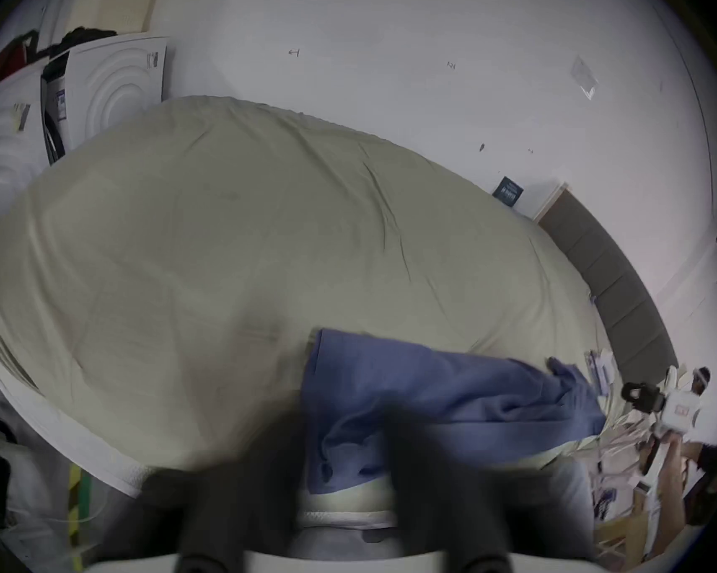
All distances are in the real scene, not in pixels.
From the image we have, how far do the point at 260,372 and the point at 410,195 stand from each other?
0.523 m

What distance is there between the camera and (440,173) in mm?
871

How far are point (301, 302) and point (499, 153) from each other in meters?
1.301

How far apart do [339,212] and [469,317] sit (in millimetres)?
281

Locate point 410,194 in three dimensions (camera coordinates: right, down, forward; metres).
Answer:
(0.131, -0.231, 0.564)

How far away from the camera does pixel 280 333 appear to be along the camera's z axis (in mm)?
231

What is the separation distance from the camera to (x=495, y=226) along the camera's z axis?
70.9cm

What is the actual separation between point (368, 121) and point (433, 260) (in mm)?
861

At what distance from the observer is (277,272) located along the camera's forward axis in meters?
0.276

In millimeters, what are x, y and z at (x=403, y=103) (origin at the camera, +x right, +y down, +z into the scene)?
(211, -813, 846)

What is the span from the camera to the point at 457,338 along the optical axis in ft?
1.054

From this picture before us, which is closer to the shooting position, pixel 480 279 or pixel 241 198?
pixel 241 198

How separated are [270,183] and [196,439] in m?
0.395

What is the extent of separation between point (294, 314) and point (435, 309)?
203 mm

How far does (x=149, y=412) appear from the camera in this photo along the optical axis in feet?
0.433

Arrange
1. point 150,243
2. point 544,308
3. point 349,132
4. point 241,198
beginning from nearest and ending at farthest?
point 150,243 → point 241,198 → point 544,308 → point 349,132

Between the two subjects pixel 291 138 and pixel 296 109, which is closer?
pixel 291 138

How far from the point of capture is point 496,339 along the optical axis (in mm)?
356

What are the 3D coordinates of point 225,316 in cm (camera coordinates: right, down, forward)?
(-13.5, 3.0, 21.7)

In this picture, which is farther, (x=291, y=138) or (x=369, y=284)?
(x=291, y=138)

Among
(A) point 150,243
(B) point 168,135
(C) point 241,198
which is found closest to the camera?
(A) point 150,243

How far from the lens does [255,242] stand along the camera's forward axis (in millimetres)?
289

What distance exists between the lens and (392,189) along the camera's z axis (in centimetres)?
54.5
